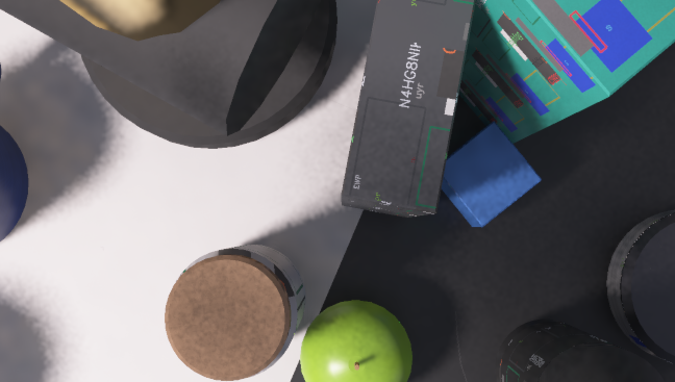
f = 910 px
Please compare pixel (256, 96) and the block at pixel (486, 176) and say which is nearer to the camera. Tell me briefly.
Of pixel (256, 96) and the block at pixel (486, 176), the lower depth value goes to pixel (256, 96).
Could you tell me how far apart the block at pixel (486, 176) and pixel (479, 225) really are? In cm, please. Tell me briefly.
Taking depth into account, the block at pixel (486, 176) and pixel (479, 225) are 2.7cm apart.
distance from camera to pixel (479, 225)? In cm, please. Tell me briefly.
The z-distance from the camera to pixel (479, 225) is 48.5cm.
